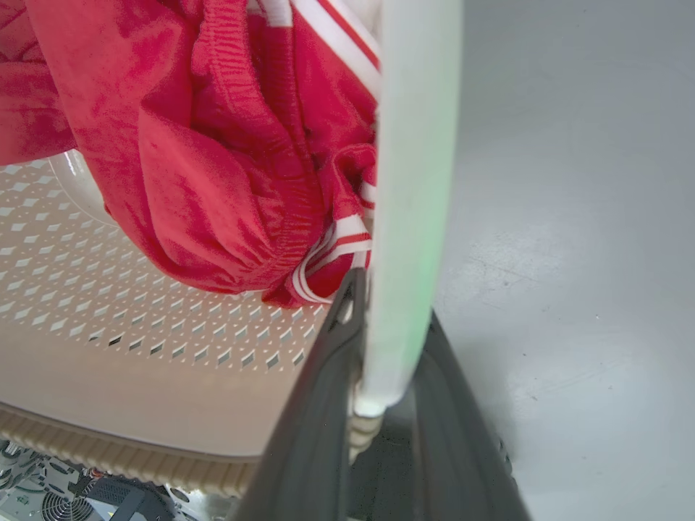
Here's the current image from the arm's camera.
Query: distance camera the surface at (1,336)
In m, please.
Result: approx. 0.193 m
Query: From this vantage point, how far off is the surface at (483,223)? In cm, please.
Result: approx. 25.6 cm
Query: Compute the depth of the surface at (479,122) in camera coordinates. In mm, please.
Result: approx. 219 mm
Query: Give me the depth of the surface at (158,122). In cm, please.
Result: approx. 16.1 cm
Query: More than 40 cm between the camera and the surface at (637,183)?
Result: nope
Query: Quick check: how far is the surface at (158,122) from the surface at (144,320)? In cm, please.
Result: approx. 11.3 cm
